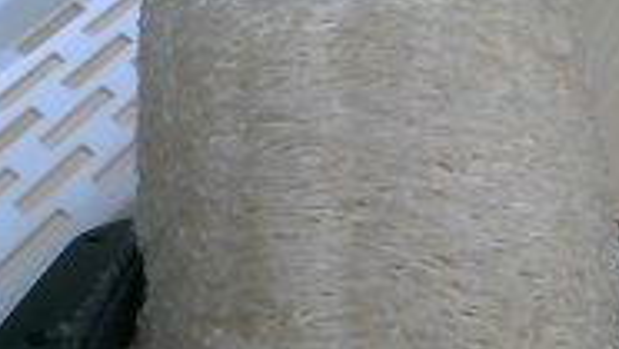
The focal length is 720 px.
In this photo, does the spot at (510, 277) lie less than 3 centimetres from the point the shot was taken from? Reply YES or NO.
NO

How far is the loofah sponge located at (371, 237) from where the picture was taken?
5.6 centimetres

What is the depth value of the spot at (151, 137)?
7.0 centimetres

